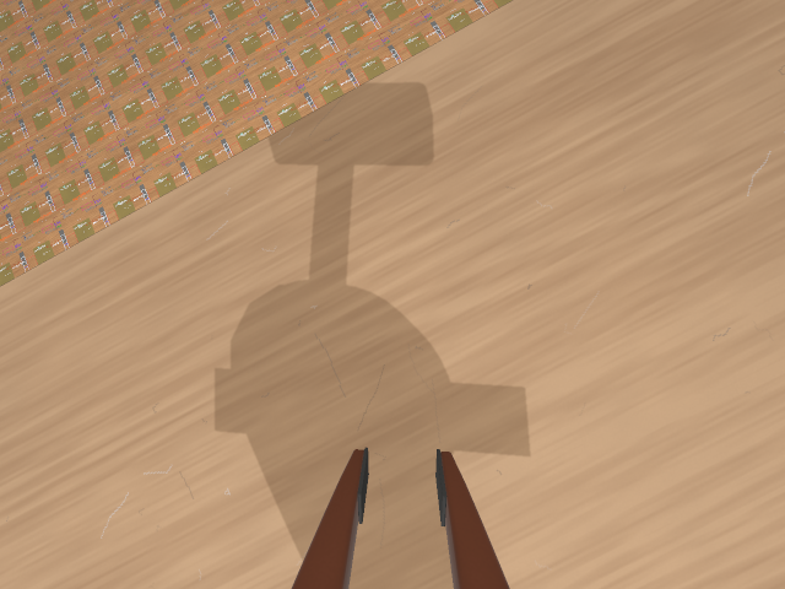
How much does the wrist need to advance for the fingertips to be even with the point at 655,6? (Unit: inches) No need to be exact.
around 3 in

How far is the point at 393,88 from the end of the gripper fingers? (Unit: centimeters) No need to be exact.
around 16 cm

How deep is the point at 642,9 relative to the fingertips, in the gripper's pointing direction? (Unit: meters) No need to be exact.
around 0.08 m

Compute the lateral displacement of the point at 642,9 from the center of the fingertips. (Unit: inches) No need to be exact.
4 in right

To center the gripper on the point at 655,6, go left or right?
right

